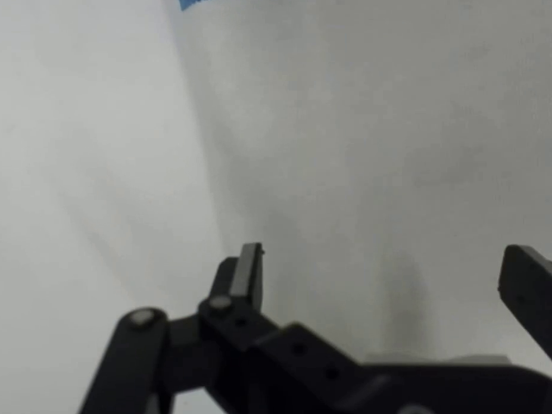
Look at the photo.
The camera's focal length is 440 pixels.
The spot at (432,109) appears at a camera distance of 0.193 metres.
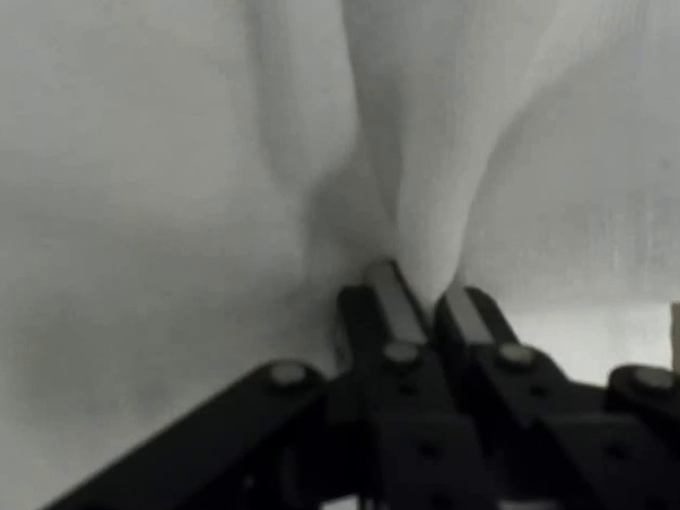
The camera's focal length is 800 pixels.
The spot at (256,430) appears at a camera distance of 0.107 metres.
